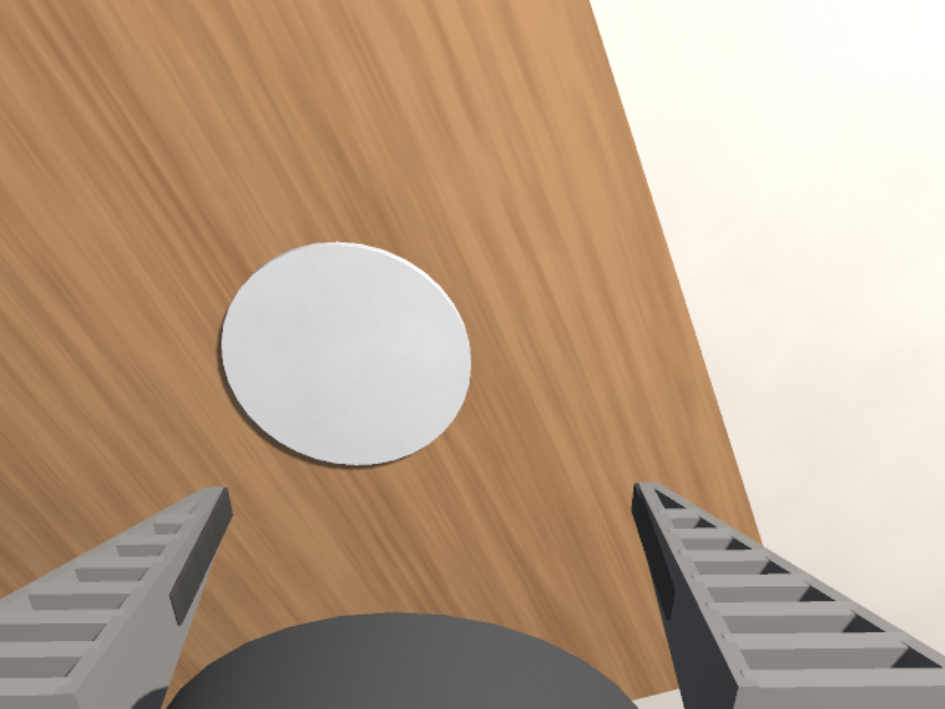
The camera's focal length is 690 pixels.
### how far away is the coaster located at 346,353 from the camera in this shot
28.3 centimeters

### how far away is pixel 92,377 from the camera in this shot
29.5 centimeters

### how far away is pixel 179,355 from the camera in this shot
28.9 centimeters

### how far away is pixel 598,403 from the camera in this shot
29.7 centimeters

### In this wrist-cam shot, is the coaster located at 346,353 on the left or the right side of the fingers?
left

